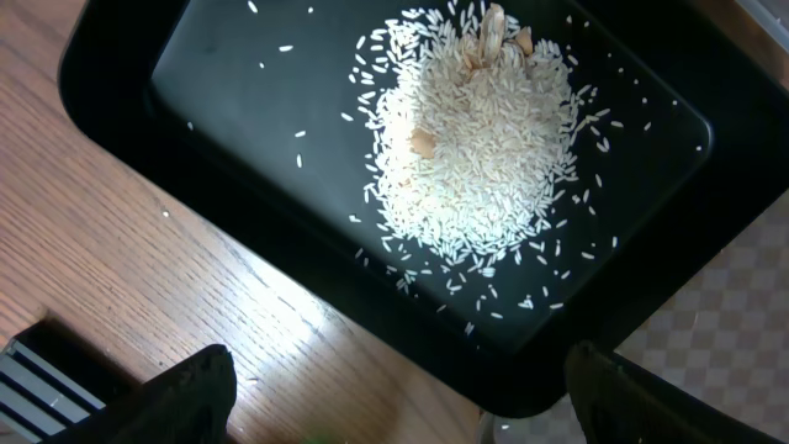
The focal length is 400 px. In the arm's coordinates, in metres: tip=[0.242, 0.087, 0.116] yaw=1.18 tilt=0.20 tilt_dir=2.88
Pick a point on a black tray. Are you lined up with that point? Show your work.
Black tray: pixel (716, 184)
Where the gripper would land: (402, 226)
Error right in the image ≈ 0.151 m
Error up in the image ≈ 0.027 m
Image right, in the arm's axes = (cos(yaw), sin(yaw)) = (cos(1.18), sin(1.18)) = (0.381, 0.925)
Image up, in the arm's axes = (-sin(yaw), cos(yaw)) = (-0.925, 0.381)
Move = error right · image right + error up · image up = 0.151 · (0.381, 0.925) + 0.027 · (-0.925, 0.381) = (0.033, 0.150) m
New position = tip + move = (0.242, 0.087) + (0.033, 0.150) = (0.275, 0.237) m
Length of the move = √(0.033² + 0.150²) = 0.154 m
Lined up (within 0.02 m)? 0.154 ≥ 0.02, so no
